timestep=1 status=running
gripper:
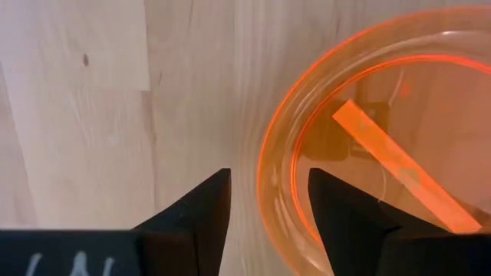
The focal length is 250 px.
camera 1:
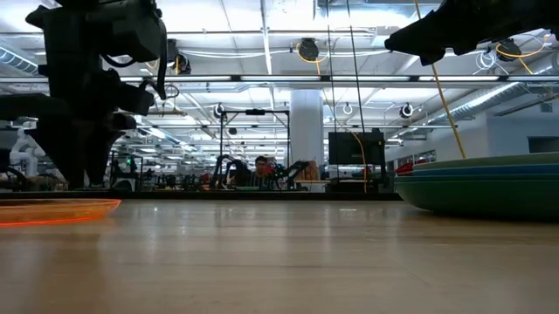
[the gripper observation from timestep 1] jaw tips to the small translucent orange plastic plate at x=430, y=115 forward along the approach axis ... 0.9in
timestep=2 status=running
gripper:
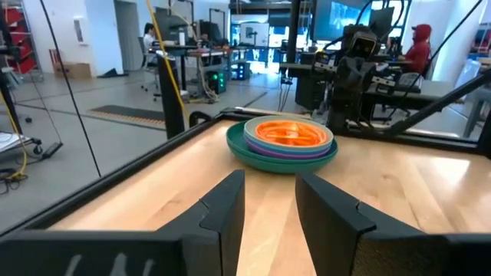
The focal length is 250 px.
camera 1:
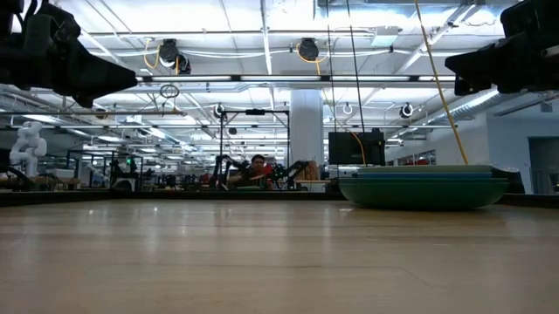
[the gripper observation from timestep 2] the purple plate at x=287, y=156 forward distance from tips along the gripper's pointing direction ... 13.8in
